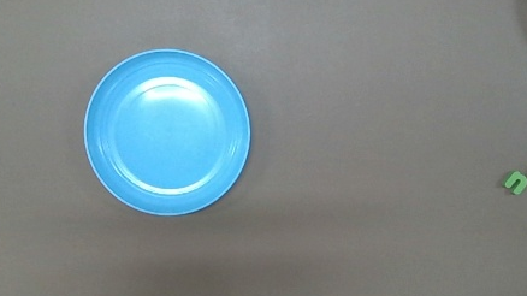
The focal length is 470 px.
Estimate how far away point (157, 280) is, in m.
0.598
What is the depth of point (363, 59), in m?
0.561
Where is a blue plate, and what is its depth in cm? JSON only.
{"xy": [166, 119], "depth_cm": 56.6}
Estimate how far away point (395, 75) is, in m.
0.563
